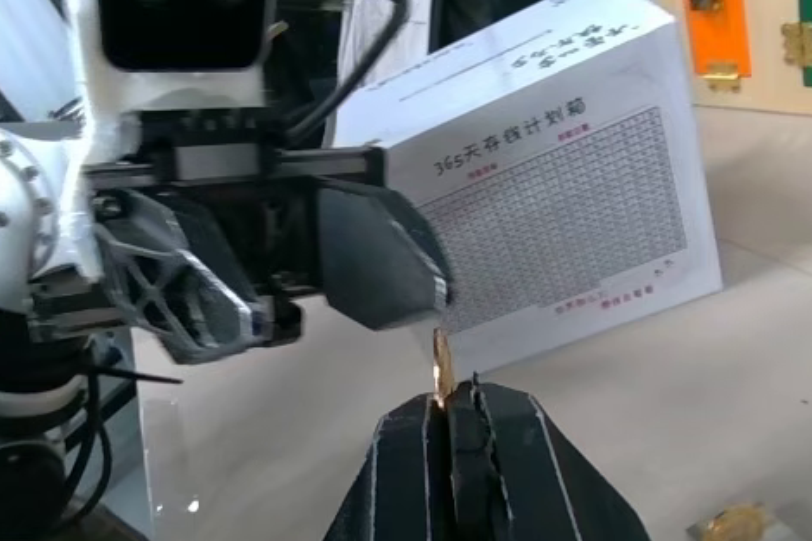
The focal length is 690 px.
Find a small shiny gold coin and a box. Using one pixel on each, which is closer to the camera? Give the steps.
Small shiny gold coin: at (735, 528), depth ~ 24.1 cm
Box: at (539, 135), depth ~ 30.8 cm
Compare the depths: 24.1 < 30.8
Answer: small shiny gold coin
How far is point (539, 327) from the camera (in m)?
0.368
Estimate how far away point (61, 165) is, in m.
0.234
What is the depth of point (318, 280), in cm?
17.6
